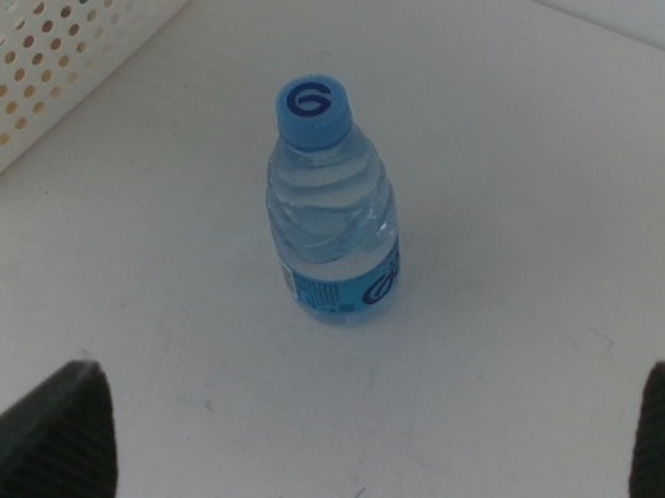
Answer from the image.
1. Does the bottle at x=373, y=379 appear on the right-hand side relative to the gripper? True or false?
true
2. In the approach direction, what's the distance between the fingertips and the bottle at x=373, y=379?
30cm
